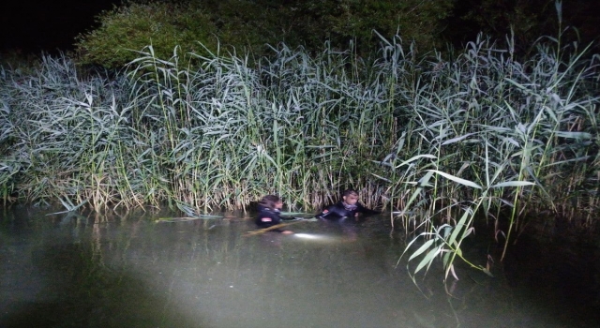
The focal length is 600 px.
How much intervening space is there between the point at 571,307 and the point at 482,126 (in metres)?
1.74

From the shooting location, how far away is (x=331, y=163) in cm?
604

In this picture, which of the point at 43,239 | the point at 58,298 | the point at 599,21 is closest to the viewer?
the point at 58,298

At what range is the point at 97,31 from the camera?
868 cm

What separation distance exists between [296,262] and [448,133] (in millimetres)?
1644

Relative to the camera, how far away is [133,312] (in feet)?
11.6

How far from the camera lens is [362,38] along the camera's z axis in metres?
8.34

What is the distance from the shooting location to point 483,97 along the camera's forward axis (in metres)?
5.39

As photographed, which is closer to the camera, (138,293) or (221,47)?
(138,293)

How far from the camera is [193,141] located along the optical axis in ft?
19.4

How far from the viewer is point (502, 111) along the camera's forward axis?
5230 mm

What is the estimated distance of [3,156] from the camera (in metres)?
6.44

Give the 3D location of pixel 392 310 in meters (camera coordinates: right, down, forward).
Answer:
(0.55, 0.88, 3.60)

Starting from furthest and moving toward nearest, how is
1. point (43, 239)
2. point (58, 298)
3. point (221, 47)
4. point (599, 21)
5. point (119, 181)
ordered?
point (599, 21) > point (221, 47) > point (119, 181) > point (43, 239) > point (58, 298)

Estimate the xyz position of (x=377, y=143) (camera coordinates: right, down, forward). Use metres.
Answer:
(0.80, -0.21, 6.18)

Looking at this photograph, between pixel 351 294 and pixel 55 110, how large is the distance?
3.74m

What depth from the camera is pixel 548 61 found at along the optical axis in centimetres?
555

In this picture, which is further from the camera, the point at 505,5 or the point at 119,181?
the point at 505,5

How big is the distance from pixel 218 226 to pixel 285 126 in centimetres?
117

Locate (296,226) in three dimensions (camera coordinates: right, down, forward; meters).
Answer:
(-0.03, 0.57, 5.52)

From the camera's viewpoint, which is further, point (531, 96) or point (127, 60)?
point (127, 60)

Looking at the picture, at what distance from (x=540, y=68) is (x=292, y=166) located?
251 cm

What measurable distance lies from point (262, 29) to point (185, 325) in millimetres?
6680
